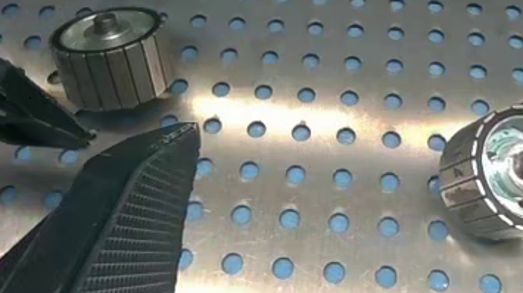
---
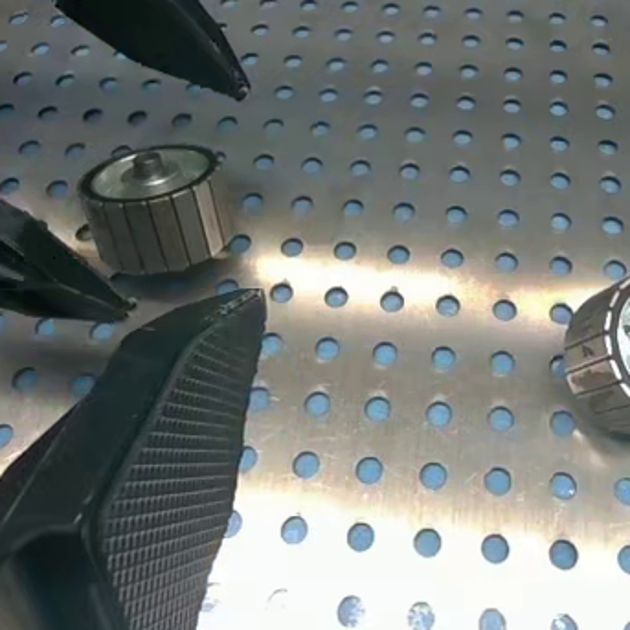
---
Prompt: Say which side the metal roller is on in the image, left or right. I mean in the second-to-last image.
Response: left

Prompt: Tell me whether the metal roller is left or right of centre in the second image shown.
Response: left

